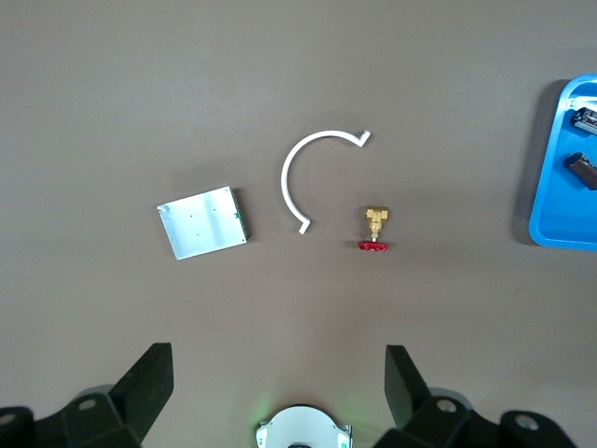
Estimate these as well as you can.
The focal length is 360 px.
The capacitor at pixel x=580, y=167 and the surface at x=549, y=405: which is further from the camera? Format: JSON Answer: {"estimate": "surface at x=549, y=405"}
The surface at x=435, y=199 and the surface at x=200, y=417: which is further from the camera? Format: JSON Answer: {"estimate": "surface at x=200, y=417"}
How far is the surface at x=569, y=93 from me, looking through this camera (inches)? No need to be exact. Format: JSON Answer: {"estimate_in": 21}
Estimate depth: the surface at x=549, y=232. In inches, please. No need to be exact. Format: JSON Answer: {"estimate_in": 24}
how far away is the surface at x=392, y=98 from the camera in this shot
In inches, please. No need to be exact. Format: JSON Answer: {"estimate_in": 23}
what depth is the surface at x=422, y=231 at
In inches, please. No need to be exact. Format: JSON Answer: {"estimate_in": 25}
